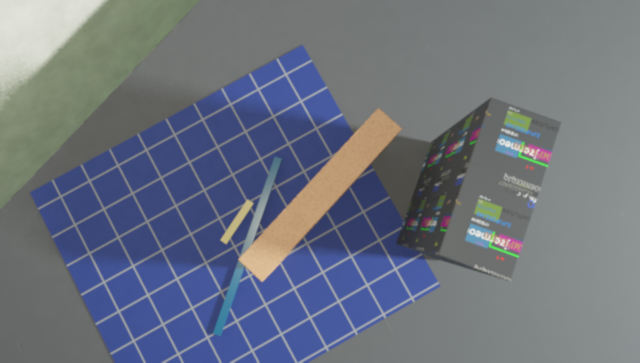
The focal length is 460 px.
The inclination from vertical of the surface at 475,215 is 90°.
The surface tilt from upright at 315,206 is 90°.
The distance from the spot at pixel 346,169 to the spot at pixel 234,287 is 27.2 centimetres.
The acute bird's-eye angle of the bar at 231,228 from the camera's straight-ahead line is 34°.
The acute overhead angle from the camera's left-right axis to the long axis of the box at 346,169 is 47°.
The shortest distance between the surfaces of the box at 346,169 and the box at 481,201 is 6.4 centimetres.
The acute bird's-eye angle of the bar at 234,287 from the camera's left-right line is 71°.
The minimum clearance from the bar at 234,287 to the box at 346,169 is 0.8 centimetres.
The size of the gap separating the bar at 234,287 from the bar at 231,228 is 0.8 centimetres.
